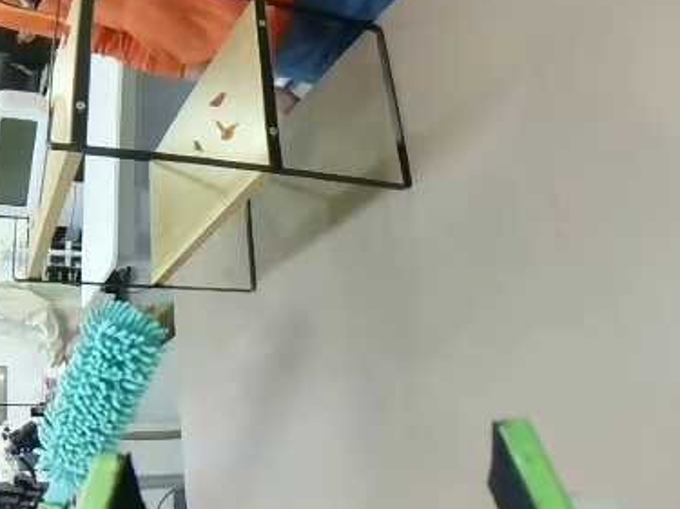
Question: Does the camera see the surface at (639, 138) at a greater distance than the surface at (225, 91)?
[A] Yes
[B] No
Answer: [B] No

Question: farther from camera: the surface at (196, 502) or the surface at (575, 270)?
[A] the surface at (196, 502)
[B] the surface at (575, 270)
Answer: [A] the surface at (196, 502)

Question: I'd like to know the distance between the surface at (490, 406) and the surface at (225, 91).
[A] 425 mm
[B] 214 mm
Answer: [A] 425 mm

